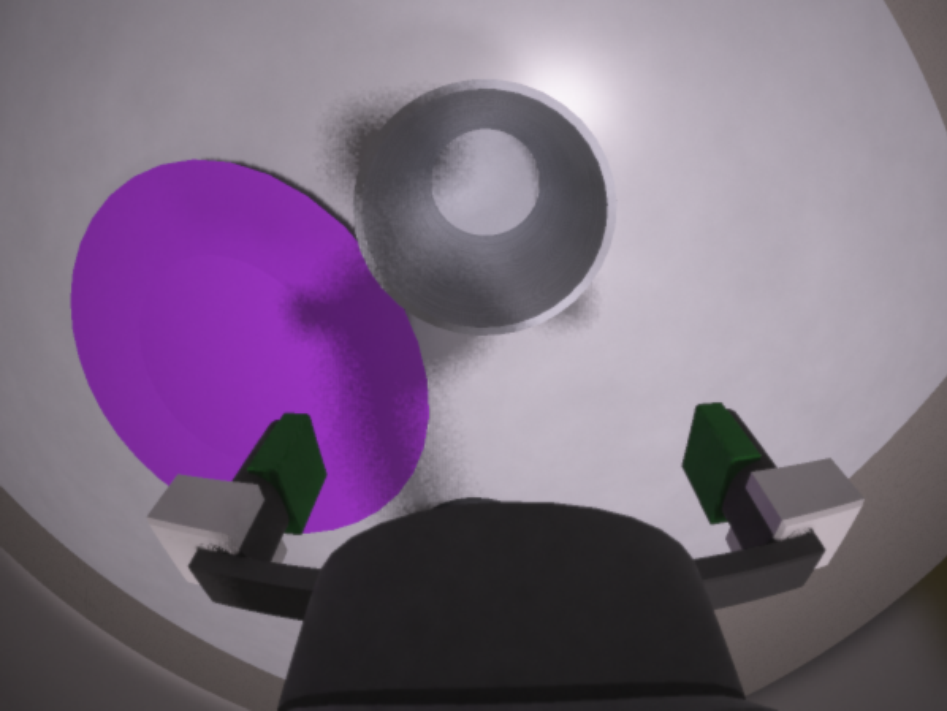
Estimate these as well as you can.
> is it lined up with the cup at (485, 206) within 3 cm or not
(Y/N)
N
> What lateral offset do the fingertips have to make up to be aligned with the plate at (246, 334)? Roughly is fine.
left by 15 cm
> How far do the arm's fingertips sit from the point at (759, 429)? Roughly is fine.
about 26 cm
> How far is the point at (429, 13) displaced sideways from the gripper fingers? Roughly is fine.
left by 3 cm
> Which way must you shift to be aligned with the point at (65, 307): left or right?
left
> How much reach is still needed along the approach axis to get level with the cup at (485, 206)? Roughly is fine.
about 13 cm
